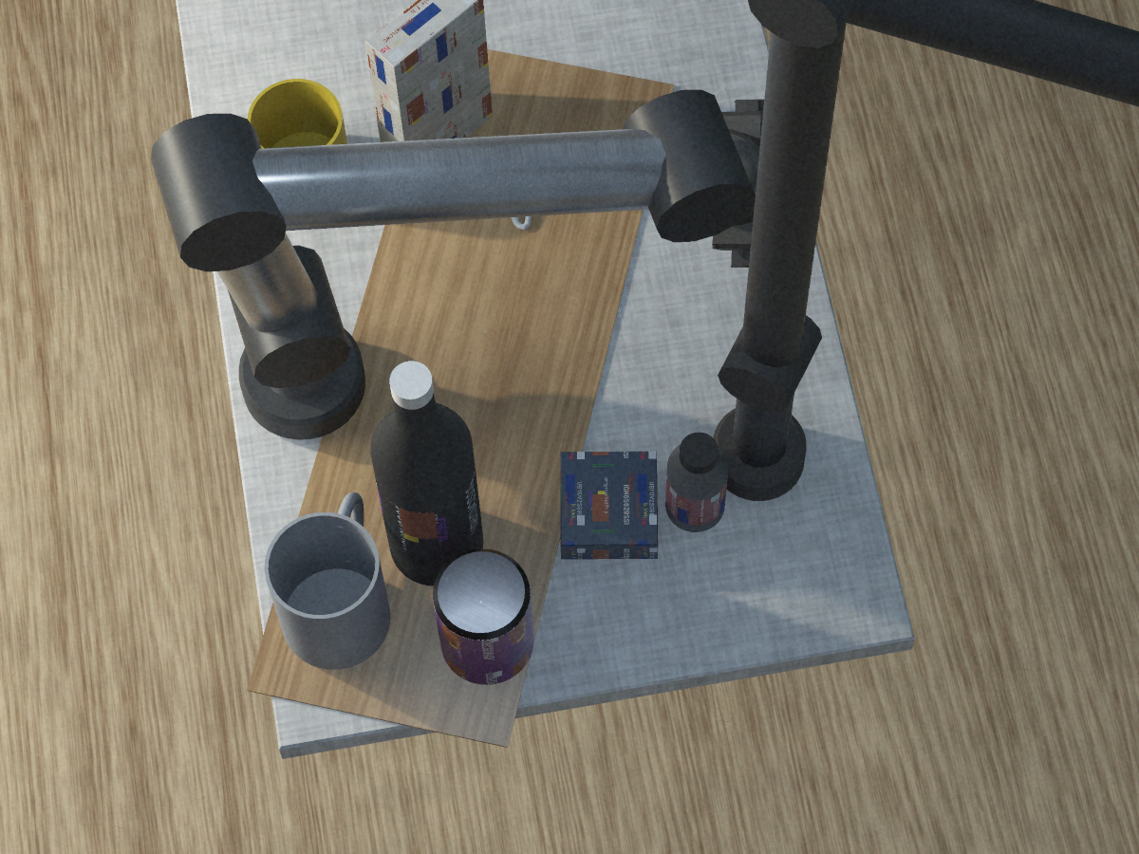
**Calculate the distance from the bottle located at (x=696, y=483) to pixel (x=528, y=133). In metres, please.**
0.40 metres

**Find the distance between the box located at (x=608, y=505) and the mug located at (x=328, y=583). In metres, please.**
0.23 metres

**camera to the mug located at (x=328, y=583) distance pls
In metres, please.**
2.14 metres

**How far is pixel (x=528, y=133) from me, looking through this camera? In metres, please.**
2.32 metres

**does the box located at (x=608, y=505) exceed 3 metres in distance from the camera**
no

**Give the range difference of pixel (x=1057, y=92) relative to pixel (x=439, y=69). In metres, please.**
1.10 metres

